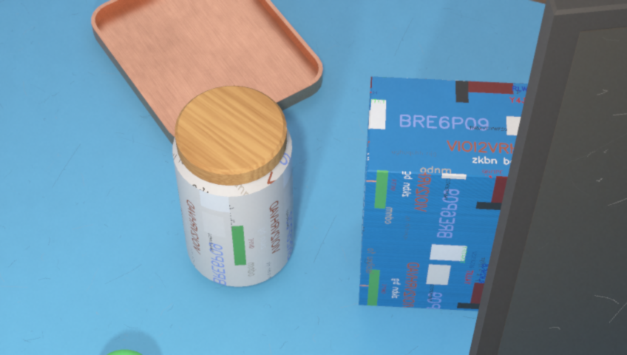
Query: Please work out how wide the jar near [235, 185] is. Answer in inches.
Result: 2.7
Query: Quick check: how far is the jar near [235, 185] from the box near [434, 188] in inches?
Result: 4.5
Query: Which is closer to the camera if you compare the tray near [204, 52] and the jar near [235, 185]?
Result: jar
